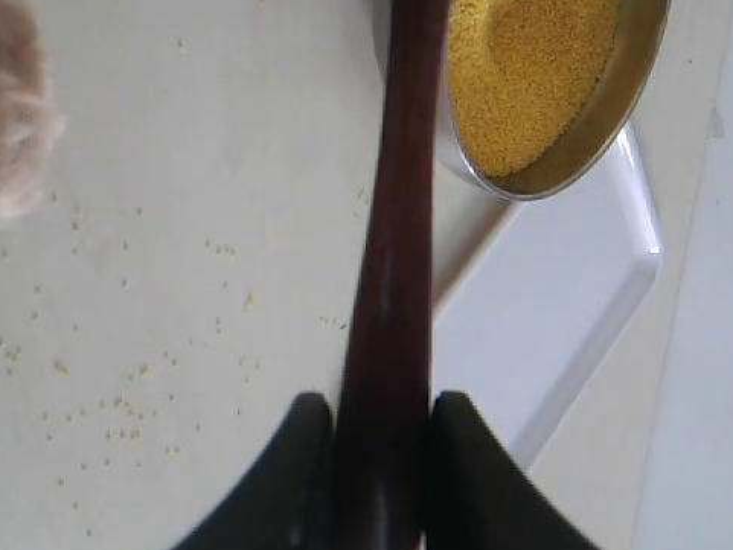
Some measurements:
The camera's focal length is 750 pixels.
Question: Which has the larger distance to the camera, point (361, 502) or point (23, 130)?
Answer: point (23, 130)

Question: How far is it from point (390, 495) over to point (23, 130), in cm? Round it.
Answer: 9

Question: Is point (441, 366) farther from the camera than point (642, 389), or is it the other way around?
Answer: point (642, 389)

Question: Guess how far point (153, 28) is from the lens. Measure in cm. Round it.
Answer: 24

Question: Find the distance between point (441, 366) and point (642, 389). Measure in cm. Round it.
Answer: 29

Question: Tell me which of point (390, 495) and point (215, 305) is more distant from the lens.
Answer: point (215, 305)

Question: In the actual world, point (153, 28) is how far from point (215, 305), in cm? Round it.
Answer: 11

